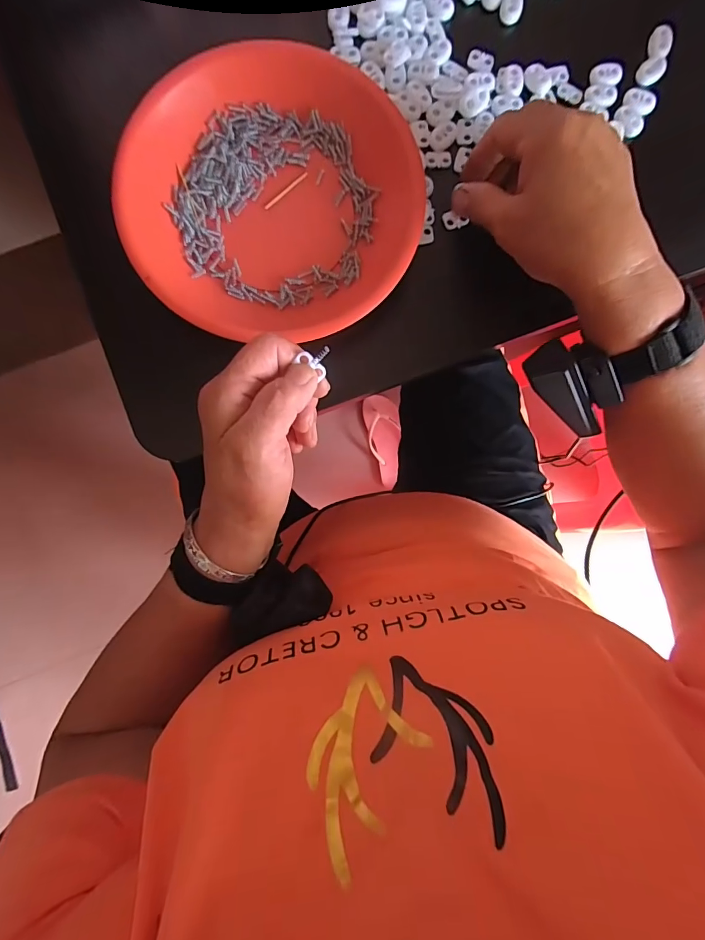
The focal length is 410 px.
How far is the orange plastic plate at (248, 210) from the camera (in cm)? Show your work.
Edge pixels: (110, 192), (426, 192)
Physical size ≈ 21.3 cm
Size in pixels = 426 - 110 = 316 px
Distance from the camera = focal length × physical size / size in pixels = 410 × 21.3 / 316 = 27.6 cm
